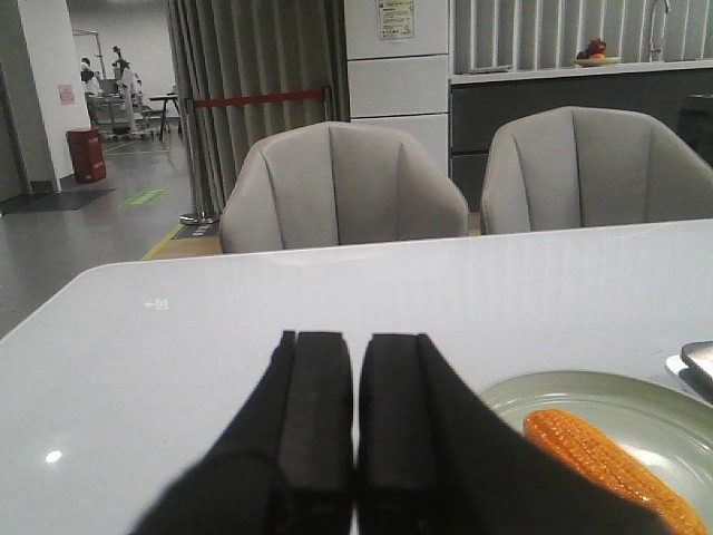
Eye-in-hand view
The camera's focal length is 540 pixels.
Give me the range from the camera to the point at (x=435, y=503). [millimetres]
It's 75 mm away.
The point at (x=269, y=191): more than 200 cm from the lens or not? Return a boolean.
False
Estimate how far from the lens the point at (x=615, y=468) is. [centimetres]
Maybe 31.9 cm.
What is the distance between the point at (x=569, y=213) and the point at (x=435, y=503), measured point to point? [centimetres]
Just about 121.0 cm.
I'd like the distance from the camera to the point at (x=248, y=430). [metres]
Estimated at 0.080 m.
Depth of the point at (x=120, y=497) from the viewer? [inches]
It's roughly 15.1 in from the lens.
